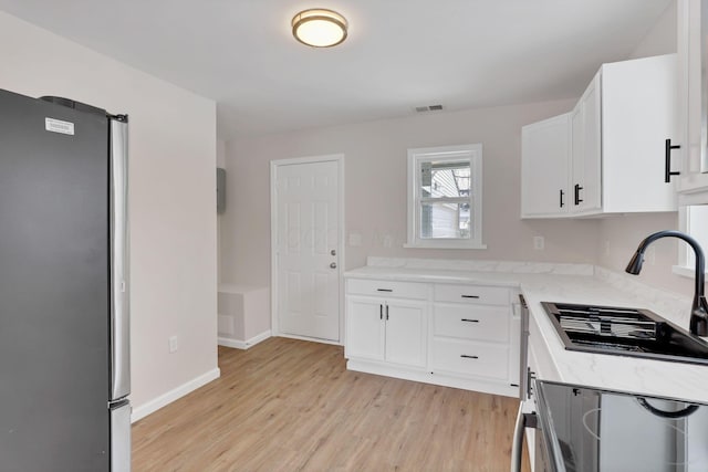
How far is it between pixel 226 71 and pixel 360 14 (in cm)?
113

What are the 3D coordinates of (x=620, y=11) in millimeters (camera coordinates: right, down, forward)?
(1365, -1152, 1841)

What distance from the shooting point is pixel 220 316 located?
3.97m

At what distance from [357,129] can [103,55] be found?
2259 mm

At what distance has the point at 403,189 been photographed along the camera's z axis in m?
3.67

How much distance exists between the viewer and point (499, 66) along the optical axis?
97.4 inches

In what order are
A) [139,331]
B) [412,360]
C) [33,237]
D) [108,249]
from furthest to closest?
[412,360]
[139,331]
[108,249]
[33,237]

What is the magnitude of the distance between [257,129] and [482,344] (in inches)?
125

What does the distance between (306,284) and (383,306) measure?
49.5 inches

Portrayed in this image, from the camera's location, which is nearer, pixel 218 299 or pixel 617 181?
pixel 617 181

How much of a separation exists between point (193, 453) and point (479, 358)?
209 centimetres

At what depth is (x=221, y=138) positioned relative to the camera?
14.4ft

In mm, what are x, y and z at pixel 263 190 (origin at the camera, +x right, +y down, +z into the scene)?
(-1079, -543, 4293)

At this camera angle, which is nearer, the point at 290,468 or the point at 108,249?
the point at 108,249

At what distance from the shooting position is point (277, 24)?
194 cm

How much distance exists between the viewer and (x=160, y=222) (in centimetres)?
261

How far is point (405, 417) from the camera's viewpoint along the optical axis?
2482 millimetres

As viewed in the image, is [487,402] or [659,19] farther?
[487,402]

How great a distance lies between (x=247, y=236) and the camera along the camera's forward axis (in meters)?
4.41

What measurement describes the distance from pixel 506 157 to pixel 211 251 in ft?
9.08

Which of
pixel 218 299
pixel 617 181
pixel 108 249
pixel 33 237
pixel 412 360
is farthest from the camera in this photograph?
pixel 218 299

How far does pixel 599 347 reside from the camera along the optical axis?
1.30 meters

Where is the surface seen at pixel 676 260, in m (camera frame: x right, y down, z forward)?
(1.57, 0.12, 1.75)
